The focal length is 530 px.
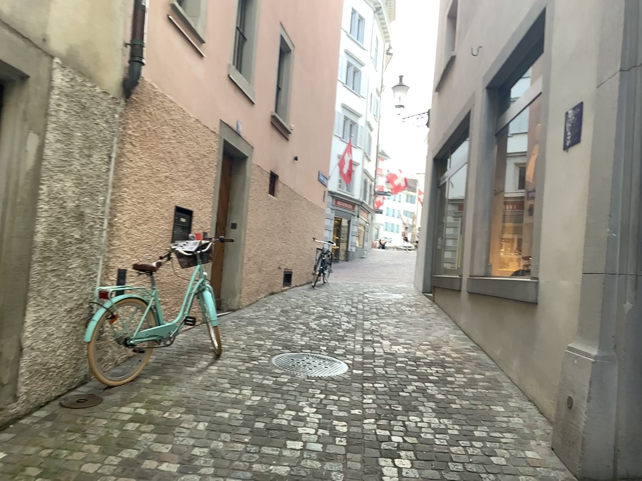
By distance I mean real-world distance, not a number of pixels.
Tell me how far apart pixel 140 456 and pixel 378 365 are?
254 centimetres

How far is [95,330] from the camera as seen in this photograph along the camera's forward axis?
399 centimetres

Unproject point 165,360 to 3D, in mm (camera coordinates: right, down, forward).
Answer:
(-1279, 1022, 4547)

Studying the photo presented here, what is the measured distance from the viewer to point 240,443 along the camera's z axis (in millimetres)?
3045

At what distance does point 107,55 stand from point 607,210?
3.48 meters

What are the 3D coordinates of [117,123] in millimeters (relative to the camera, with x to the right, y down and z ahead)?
(-1511, -901, 4078)

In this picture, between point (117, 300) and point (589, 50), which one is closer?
point (589, 50)

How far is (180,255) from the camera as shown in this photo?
473 cm

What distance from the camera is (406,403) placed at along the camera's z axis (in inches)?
153

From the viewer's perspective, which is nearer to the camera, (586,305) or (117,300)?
(586,305)

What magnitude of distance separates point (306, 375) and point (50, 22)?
10.2 ft

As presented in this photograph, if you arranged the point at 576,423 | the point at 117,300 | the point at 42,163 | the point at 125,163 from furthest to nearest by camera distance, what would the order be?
the point at 125,163 > the point at 117,300 > the point at 42,163 > the point at 576,423

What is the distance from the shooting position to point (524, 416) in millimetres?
3709

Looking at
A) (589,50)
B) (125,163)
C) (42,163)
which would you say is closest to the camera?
(42,163)

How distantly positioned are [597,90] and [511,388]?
2.34m

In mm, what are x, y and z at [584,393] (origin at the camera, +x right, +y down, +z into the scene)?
(1479, 842, 2945)

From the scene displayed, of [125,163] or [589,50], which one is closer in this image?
[589,50]

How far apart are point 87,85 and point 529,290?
3692 mm

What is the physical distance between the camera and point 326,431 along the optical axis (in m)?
3.32

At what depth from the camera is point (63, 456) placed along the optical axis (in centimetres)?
274

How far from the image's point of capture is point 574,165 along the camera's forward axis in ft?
11.7

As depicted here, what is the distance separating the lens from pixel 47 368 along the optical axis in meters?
3.44

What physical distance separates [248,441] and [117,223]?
2.08m
